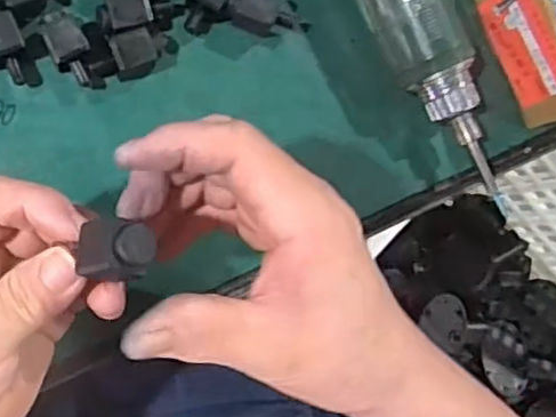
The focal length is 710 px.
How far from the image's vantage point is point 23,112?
0.35 metres

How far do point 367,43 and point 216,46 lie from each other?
0.08 metres

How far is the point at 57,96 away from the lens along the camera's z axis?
1.154 ft

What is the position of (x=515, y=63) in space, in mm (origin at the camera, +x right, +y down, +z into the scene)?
(125, -78, 407)

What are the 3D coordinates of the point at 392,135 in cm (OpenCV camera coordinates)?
(6.0, -4.0, 40.3)

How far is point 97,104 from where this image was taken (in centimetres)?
35.8

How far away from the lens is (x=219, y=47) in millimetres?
377

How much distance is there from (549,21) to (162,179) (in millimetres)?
219

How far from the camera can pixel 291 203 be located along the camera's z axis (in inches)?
9.51

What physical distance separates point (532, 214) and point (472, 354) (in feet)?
0.70

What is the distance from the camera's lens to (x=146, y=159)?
242 millimetres

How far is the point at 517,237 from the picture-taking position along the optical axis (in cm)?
109.3

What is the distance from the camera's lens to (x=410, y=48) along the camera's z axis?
1.226 feet

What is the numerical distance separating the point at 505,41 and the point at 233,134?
0.22m

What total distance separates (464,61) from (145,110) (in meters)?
0.16

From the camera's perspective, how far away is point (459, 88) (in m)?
0.38

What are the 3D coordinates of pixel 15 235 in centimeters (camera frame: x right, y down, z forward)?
(-10.3, 1.1, 26.8)
